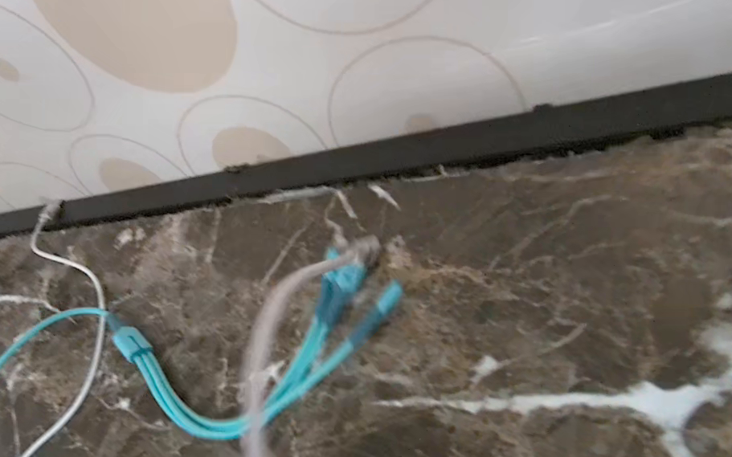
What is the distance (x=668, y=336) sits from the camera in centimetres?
19.3

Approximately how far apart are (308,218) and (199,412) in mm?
109

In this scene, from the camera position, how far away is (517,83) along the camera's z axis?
0.273 metres

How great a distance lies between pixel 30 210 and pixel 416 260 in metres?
0.382

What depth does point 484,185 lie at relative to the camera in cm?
24.9

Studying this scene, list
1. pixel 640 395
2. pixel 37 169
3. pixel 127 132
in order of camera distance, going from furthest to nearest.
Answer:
1. pixel 37 169
2. pixel 127 132
3. pixel 640 395

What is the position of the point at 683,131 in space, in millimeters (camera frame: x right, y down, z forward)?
(122, -34, 233)

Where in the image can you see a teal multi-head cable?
(216, 430)

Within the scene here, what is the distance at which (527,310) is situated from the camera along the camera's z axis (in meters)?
0.216

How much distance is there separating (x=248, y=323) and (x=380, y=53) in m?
0.140

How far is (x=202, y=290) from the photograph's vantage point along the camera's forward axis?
0.969 feet

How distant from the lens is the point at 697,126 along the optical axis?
0.760 ft

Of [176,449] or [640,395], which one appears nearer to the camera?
[640,395]

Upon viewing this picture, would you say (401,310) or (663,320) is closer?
(663,320)

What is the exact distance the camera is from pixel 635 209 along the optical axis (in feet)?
0.714

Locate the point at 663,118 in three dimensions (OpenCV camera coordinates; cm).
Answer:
(11.7, -3.9, 23.8)

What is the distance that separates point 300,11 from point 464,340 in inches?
6.15

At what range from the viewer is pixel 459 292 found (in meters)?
0.231
